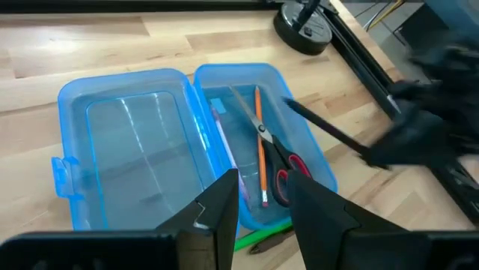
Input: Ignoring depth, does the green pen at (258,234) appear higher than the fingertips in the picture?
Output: No.
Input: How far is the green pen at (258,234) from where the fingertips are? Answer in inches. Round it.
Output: 8 in.
